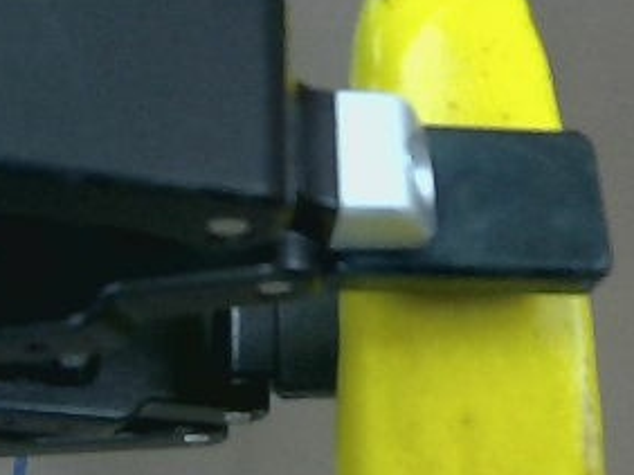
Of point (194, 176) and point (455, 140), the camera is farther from point (455, 140).
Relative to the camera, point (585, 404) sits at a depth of 137 mm.
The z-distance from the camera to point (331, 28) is 505 mm.
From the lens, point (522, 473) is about 134 mm away.
